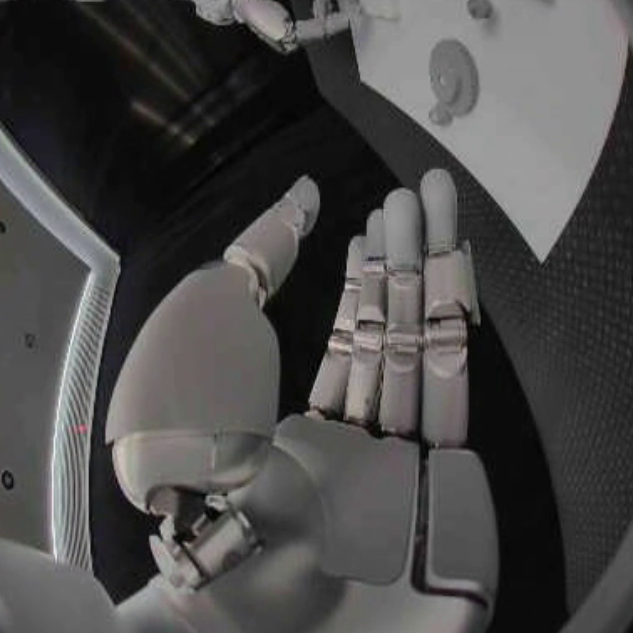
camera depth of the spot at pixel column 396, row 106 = 10.9 inches
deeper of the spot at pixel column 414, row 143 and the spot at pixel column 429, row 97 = the spot at pixel column 414, row 143
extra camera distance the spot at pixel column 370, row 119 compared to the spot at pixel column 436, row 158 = 5.5 inches
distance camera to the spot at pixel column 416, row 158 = 11.8 inches
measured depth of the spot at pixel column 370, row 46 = 9.7 inches
